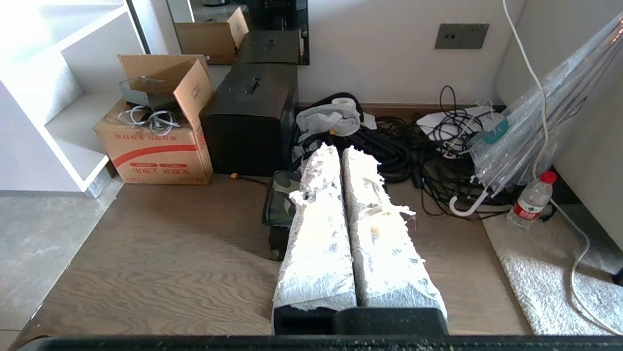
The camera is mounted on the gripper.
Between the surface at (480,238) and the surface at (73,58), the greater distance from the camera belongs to the surface at (73,58).
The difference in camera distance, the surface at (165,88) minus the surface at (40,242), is 6.7 in.
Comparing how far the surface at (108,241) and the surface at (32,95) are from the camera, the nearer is the surface at (108,241).
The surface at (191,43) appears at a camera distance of 46.7 in.
